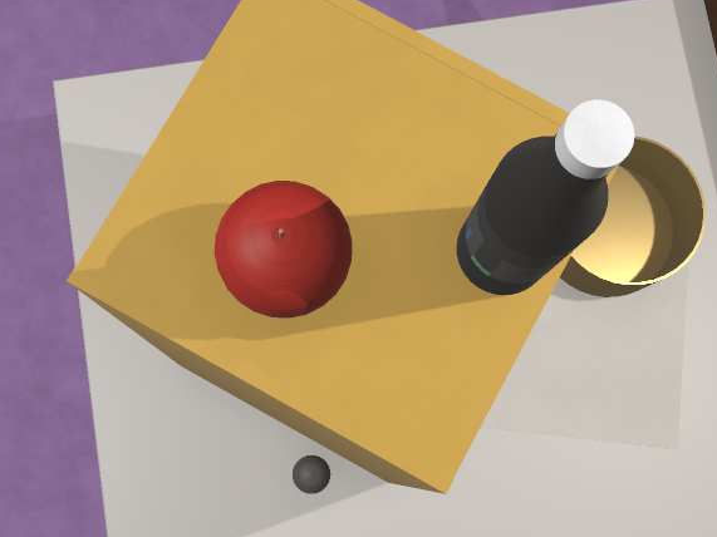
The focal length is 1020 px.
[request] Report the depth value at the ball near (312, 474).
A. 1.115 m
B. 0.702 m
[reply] A. 1.115 m
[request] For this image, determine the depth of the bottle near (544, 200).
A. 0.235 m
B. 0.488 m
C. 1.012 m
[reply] B. 0.488 m
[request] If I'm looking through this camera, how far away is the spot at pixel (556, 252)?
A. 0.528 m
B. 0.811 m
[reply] A. 0.528 m
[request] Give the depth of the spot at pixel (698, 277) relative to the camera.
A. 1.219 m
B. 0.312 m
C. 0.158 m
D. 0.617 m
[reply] A. 1.219 m
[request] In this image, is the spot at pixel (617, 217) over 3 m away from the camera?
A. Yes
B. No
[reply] B. No
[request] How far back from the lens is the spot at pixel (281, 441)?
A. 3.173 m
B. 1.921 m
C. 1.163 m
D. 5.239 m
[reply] C. 1.163 m
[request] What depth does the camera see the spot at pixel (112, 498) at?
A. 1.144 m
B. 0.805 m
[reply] A. 1.144 m
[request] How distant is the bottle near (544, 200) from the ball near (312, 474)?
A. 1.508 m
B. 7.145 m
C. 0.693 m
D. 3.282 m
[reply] C. 0.693 m
